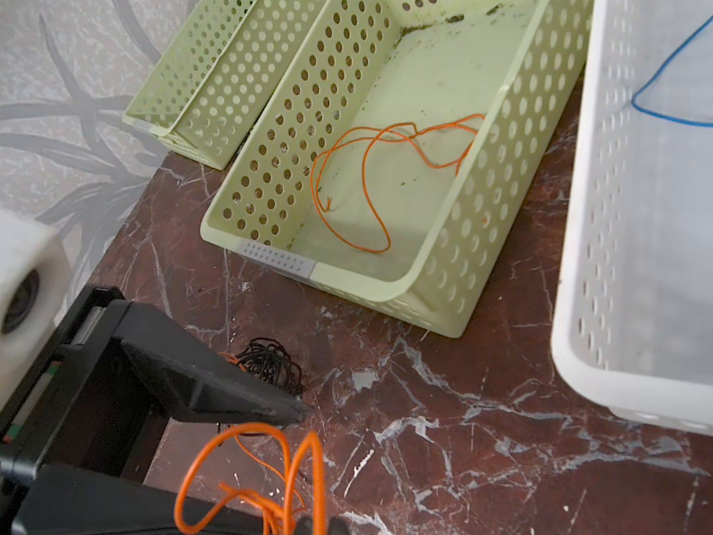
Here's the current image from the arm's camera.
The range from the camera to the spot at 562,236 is 26.7 centimetres.
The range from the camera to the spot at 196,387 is 18.4 centimetres.
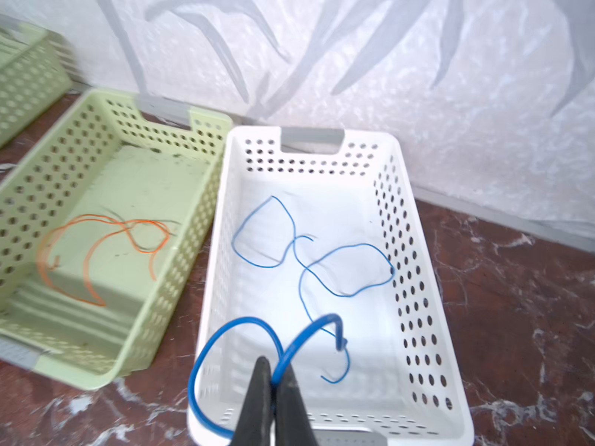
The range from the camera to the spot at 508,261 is 36.6 centimetres.
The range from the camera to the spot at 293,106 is 38.1 centimetres.
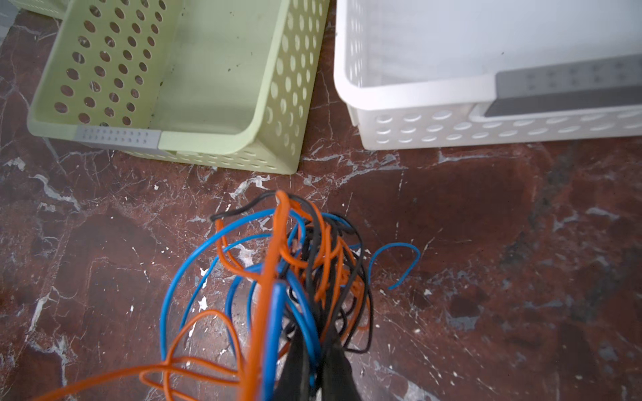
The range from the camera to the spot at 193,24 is 26.6 centimetres.
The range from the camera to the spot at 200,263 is 20.9 centimetres.
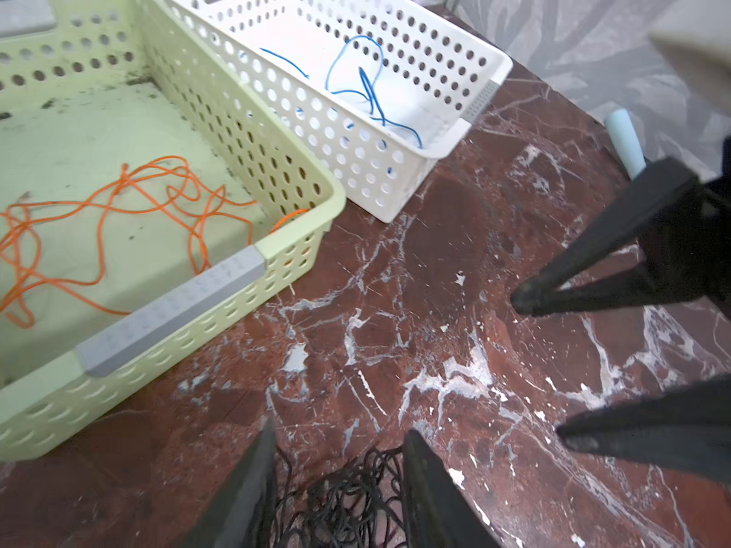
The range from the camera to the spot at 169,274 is 20.9 centimetres.
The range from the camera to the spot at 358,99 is 36.6 centimetres.
